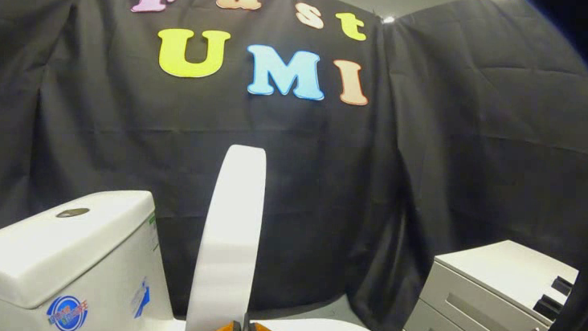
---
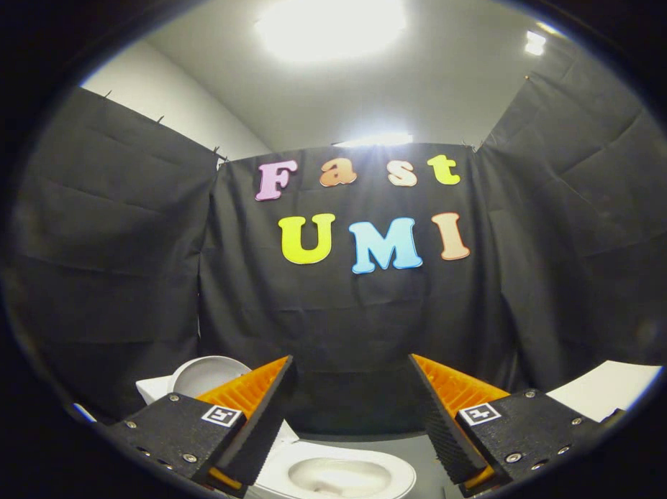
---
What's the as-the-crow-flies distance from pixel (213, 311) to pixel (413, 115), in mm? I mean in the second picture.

3315

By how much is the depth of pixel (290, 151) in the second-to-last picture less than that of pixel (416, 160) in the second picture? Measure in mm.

304

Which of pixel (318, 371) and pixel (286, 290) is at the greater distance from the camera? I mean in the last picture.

pixel (286, 290)

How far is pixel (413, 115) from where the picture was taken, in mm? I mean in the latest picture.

2574

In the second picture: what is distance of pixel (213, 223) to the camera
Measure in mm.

1327

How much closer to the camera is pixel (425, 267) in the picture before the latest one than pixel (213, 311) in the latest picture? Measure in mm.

143

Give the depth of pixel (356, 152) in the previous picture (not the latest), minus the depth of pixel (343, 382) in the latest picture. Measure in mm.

271

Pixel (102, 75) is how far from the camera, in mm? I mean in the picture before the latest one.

790

